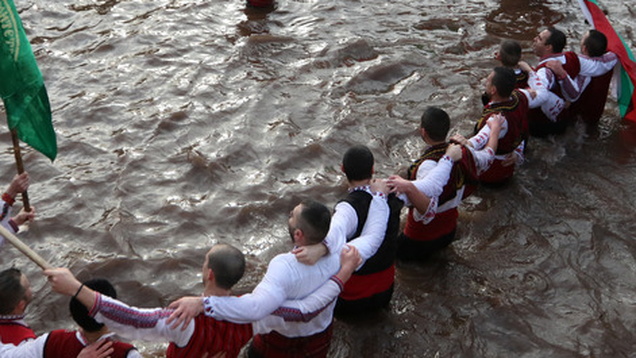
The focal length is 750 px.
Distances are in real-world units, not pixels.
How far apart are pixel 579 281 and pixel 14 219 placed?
4.26 meters

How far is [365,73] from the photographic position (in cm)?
850

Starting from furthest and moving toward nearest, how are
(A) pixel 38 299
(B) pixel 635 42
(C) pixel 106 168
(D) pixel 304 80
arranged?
(B) pixel 635 42
(D) pixel 304 80
(C) pixel 106 168
(A) pixel 38 299

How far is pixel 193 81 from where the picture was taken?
318 inches

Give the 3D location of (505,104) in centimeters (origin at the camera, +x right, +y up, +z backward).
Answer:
(160, 65, -658)

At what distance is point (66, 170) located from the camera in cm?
672

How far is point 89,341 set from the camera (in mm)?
3673

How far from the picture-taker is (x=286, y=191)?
22.2ft

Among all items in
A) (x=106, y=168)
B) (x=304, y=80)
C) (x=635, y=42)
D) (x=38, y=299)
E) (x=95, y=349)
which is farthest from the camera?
(x=635, y=42)

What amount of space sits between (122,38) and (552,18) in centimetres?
570

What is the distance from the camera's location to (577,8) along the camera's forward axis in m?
10.5

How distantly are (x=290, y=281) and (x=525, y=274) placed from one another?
2.55 m

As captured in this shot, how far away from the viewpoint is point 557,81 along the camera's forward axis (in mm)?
7443

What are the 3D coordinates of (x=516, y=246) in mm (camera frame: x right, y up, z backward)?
(1622, -544, -6437)

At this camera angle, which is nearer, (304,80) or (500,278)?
(500,278)

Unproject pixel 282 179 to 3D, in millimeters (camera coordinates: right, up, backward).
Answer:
(-327, 4, -6909)

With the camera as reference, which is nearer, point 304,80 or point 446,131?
point 446,131

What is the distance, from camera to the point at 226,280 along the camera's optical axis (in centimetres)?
398

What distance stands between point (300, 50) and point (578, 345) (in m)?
4.66

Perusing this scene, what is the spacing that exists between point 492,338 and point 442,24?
17.2ft

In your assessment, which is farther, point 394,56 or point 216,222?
point 394,56

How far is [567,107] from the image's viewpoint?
7.65m

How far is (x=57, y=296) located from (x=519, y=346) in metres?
3.33
